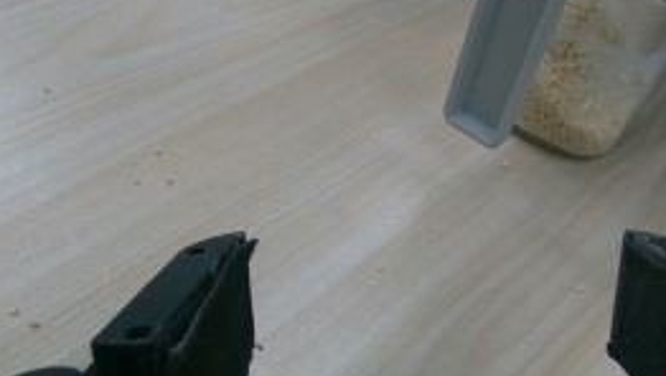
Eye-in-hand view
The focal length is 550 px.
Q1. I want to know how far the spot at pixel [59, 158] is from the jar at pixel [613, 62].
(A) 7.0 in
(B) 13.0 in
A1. (A)

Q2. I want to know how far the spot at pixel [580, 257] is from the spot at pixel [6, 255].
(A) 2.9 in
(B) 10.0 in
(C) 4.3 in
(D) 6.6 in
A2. (D)

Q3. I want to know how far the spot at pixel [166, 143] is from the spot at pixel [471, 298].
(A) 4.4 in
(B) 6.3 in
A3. (A)

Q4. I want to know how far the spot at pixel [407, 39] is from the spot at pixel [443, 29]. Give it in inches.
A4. 0.8 in

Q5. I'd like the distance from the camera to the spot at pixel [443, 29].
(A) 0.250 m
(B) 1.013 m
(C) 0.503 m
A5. (A)

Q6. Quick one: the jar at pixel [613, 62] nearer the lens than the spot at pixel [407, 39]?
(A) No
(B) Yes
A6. (B)

